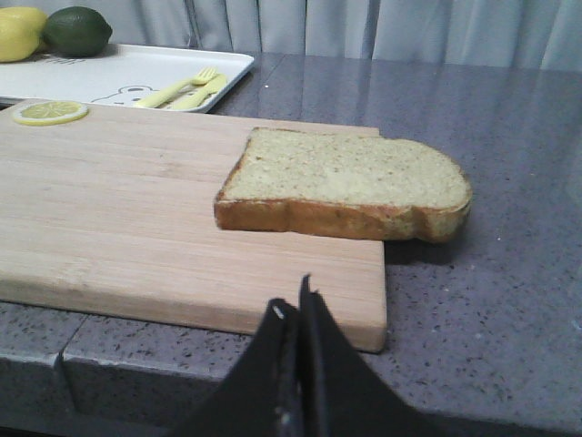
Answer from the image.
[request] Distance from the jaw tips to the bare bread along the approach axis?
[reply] 0.147 m
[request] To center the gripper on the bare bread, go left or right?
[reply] Right
